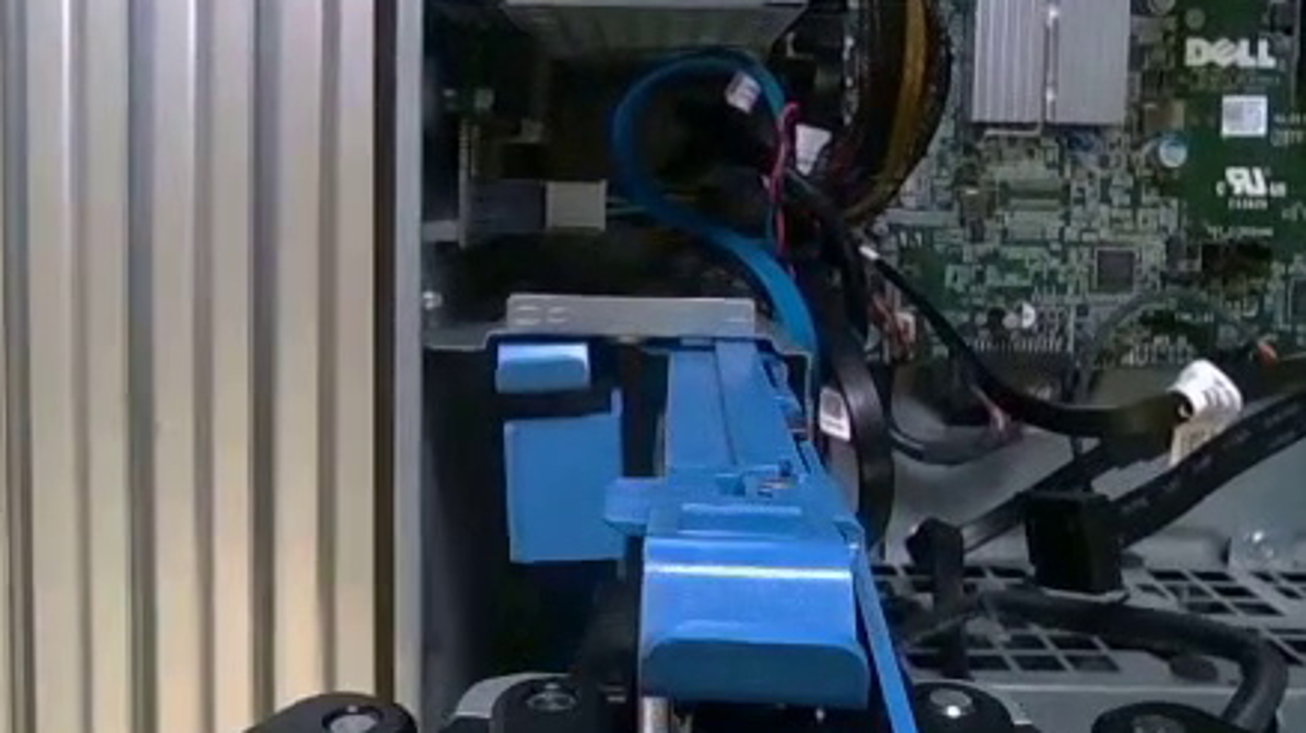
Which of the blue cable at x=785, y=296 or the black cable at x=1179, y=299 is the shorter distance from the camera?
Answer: Looking at the blue cable at x=785, y=296 and the black cable at x=1179, y=299, what sits nearer the lens is the blue cable.
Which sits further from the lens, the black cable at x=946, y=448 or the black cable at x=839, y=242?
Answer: Out of the black cable at x=839, y=242 and the black cable at x=946, y=448, the one further from the camera is the black cable at x=946, y=448.
